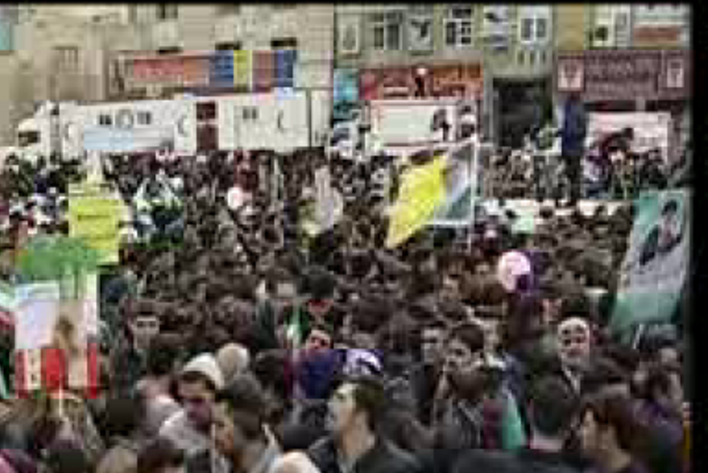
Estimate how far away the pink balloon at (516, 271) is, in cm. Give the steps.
Edge pixels: (513, 249), (513, 293)
Actual size ~ 24.3 cm
Apparent size = 293 - 249 = 44 px
Focal length ~ 1710 px
Distance = focal length * actual size / apparent size = 1710 * 24.3 / 44 = 944.4 cm
